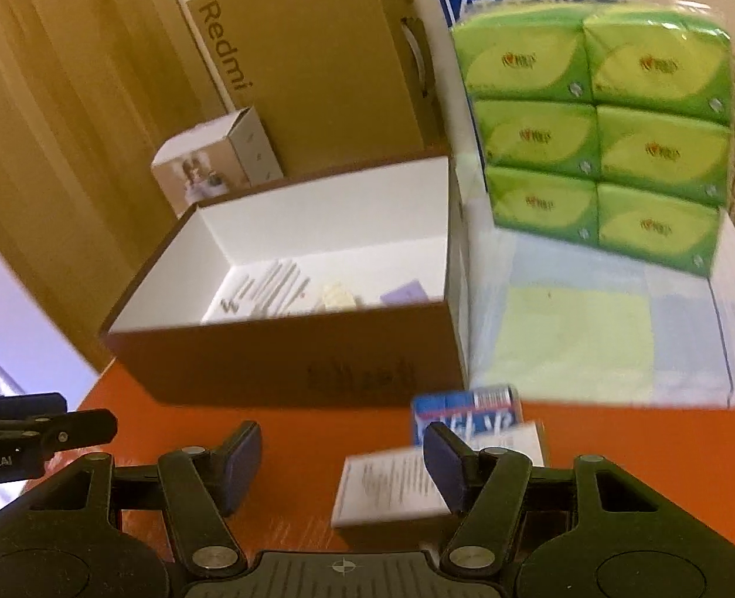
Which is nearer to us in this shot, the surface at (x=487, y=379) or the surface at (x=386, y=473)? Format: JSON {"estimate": "surface at (x=386, y=473)"}
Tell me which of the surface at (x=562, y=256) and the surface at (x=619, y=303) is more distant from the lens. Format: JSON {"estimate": "surface at (x=562, y=256)"}
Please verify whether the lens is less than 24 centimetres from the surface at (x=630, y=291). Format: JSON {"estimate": false}
